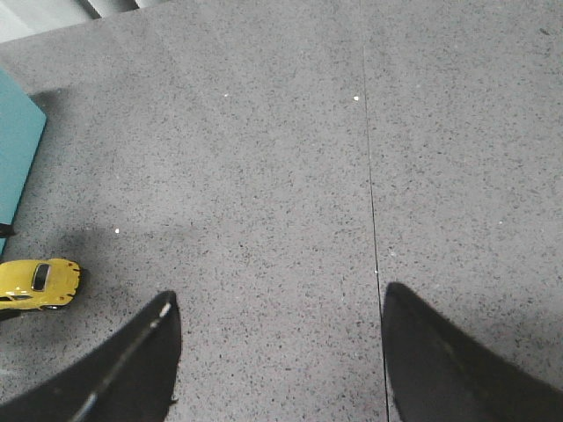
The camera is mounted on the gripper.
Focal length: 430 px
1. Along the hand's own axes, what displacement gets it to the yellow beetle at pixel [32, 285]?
22.7 cm to the left, 13.9 cm down, 24.3 cm forward.
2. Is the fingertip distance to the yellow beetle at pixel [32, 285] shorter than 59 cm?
Yep.
